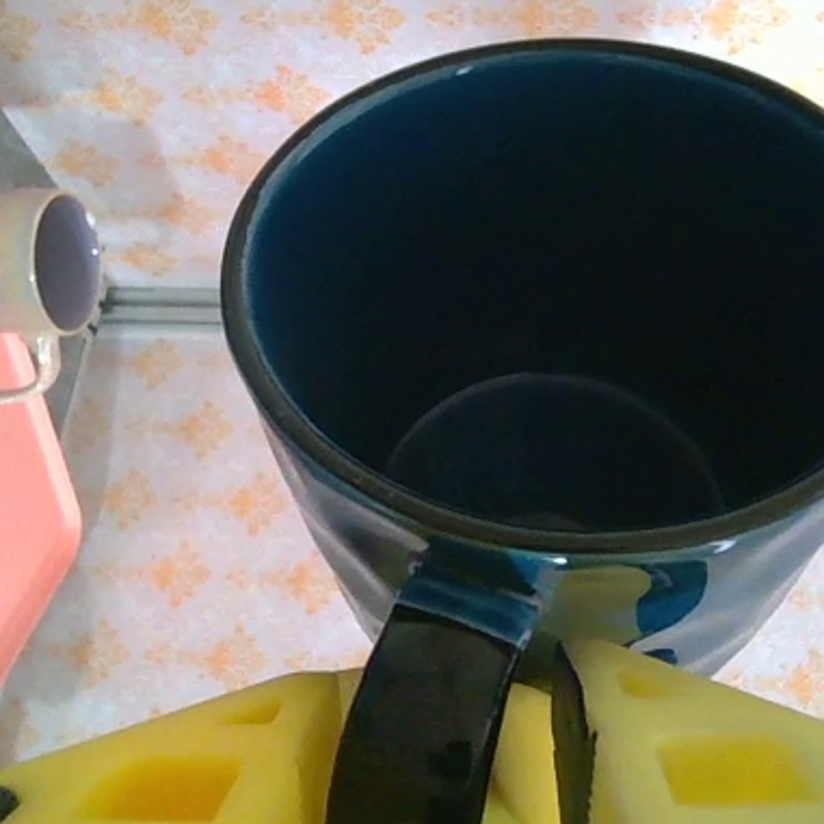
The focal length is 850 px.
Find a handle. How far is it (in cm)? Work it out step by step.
Position in the image: (414, 760)
Edge pixels: (346, 719), (492, 758)
Size in pixels = sqrt((492 - 346)**2 + (758 - 719)**2) = 151 px
Physical size ~ 1.3 cm
Distance = focal length * physical size / size in pixels = 850 * 1.3 / 151 = 7.3 cm
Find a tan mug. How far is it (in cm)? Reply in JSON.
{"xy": [20, 247], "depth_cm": 47.2}
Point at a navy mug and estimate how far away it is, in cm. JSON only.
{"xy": [587, 308], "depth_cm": 16.6}
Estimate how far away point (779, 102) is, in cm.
12.5
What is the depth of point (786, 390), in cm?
13.5
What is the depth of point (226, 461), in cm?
81.7
